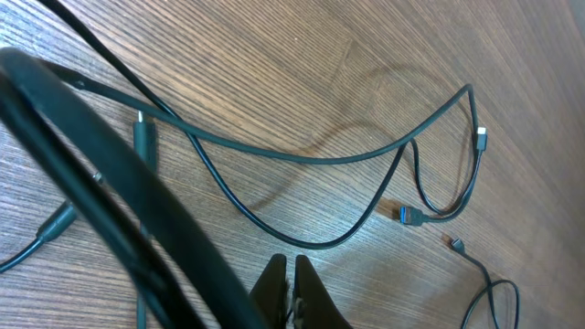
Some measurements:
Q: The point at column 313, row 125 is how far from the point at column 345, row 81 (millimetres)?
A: Roughly 41 millimetres in a straight line.
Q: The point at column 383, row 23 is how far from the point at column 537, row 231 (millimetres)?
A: Roughly 360 millimetres in a straight line.
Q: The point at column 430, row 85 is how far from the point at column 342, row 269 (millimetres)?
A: Roughly 171 millimetres in a straight line.
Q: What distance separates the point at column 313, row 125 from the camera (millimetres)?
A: It's about 193 millimetres away.
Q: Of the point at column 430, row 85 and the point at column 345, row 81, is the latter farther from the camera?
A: no
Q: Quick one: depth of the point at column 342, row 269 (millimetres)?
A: Roughly 213 millimetres.
